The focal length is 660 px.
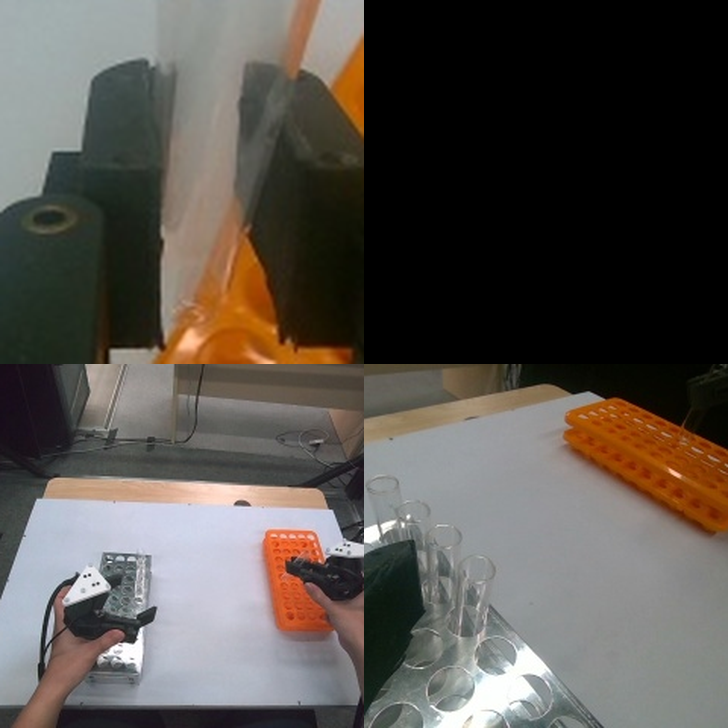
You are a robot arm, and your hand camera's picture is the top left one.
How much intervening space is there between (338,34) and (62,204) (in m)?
0.225

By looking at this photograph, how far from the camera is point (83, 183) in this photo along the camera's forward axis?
8.0 centimetres

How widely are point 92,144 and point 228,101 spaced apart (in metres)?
0.019

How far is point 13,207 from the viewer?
0.076 metres

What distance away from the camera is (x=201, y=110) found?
0.262 ft

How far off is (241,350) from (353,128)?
3.56 inches

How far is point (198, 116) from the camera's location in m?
0.080

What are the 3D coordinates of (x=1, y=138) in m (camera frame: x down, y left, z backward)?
(-0.018, 0.072, -0.259)

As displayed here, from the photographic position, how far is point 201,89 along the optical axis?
0.254 feet

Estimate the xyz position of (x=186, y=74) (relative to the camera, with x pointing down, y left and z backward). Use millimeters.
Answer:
(-13, 0, -77)

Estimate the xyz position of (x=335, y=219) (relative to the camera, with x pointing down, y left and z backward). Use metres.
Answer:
(0.004, -0.018, -0.080)

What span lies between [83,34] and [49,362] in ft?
0.810

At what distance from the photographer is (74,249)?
0.228 ft

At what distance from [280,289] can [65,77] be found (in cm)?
20.5

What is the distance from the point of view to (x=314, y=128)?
84 millimetres

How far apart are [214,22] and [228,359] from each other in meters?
0.109

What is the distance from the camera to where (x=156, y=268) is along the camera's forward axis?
0.273 ft

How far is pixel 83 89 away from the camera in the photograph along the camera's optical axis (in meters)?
0.269
